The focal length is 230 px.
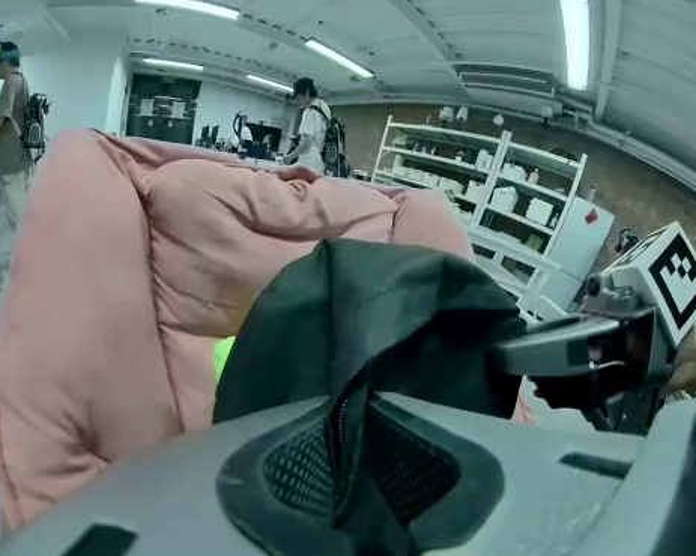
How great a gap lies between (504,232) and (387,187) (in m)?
3.311

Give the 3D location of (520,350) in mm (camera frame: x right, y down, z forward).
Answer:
(129, 54, 141)

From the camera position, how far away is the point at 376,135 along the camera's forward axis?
4.373 metres

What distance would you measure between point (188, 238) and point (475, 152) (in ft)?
12.575

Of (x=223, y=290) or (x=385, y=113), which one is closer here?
(x=223, y=290)

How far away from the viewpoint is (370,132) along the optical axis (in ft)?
14.637

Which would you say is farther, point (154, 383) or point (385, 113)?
point (385, 113)

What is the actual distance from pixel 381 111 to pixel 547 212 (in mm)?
3804

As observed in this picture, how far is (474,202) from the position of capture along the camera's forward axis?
114.38 inches

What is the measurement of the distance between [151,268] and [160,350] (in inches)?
3.84

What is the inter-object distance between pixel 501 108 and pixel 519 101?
41.5 cm

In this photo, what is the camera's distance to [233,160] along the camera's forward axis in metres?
0.281

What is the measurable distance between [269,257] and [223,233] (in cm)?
6.1

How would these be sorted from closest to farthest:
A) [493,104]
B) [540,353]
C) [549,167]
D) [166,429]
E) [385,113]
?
[540,353]
[166,429]
[549,167]
[493,104]
[385,113]

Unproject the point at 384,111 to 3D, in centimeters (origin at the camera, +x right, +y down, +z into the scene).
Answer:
(74.4, -351.2, 417.0)

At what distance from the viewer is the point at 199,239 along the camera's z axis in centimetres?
22.9

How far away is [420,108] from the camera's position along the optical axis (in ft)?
12.014

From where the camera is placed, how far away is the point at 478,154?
9.181 feet

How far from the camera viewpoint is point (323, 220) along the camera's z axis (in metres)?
0.308

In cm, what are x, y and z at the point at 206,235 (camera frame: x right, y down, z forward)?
(-15.9, -4.9, 23.2)

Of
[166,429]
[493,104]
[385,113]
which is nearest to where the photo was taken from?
[166,429]

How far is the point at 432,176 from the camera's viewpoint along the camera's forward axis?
10.910 feet

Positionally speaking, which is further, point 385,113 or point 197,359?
point 385,113
